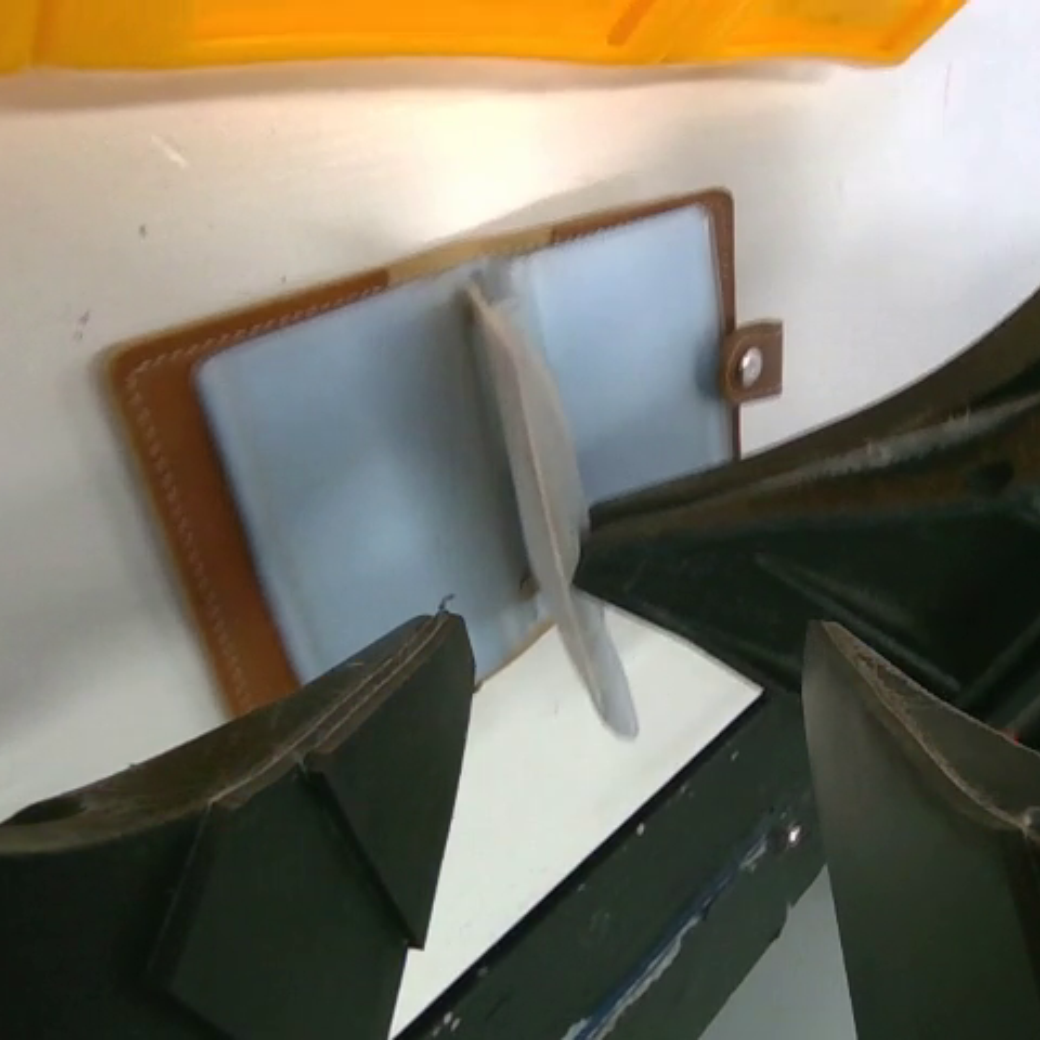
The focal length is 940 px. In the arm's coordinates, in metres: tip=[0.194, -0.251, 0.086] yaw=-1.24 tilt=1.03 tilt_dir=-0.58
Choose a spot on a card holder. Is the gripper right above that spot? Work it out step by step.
Card holder: pixel (308, 417)
Spot straight below the gripper: (347, 537)
Error right in the picture ≈ -0.005 m
Error up in the picture ≈ 0.026 m
Picture right, in the arm's axes = (cos(yaw), sin(yaw)) = (cos(-1.24), sin(-1.24)) = (0.325, -0.946)
Picture up, in the arm's axes = (-sin(yaw), cos(yaw)) = (0.946, 0.325)
Move = error right · picture right + error up · picture up = -0.005 · (0.325, -0.946) + 0.026 · (0.946, 0.325) = (0.023, 0.013) m
New position = tip + move = (0.194, -0.251) + (0.023, 0.013) = (0.217, -0.238) m
Distance to move = √(0.023² + 0.013²) = 0.026 m
Lined up (within 0.02 m)? 0.026 ≥ 0.02, so no
